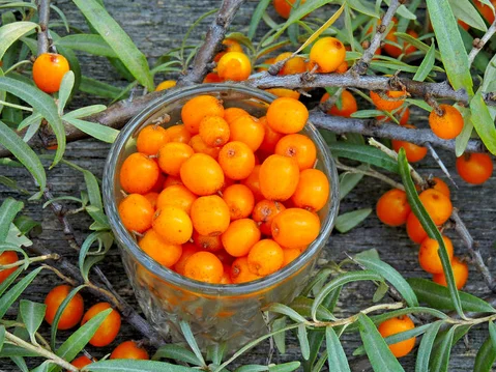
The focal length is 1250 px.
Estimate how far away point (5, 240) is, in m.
0.349
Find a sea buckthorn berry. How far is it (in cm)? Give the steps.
Position in the image: (295, 227)
Endpoints: (272, 231), (320, 224)
Apparent size = √((320 - 272)² + (231 - 224)²) = 49 px
True size ≈ 1.3 cm
Depth = focal length × true size / apparent size = 1250 × 1.3 / 49 = 33.2 cm
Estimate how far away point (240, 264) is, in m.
0.339
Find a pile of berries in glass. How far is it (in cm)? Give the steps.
Position in the image: (224, 191)
Endpoints: (120, 211), (321, 172)
Apparent size = √((321 - 120)² + (211 - 172)²) = 205 px
True size ≈ 5.5 cm
Depth = focal length × true size / apparent size = 1250 × 5.5 / 205 = 33.5 cm
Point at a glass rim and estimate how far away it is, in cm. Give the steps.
Position in the image: (175, 276)
Endpoints: (105, 168), (328, 236)
Apparent size = √((328 - 105)² + (236 - 168)²) = 233 px
True size ≈ 6.3 cm
Depth = focal length × true size / apparent size = 1250 × 6.3 / 233 = 33.8 cm
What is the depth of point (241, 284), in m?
0.332
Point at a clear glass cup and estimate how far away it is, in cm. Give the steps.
Position in the image: (190, 293)
Endpoints: (194, 86), (221, 343)
Apparent size = √((221 - 194)² + (343 - 86)²) = 258 px
True size ≈ 7.3 cm
Depth = focal length × true size / apparent size = 1250 × 7.3 / 258 = 35.4 cm
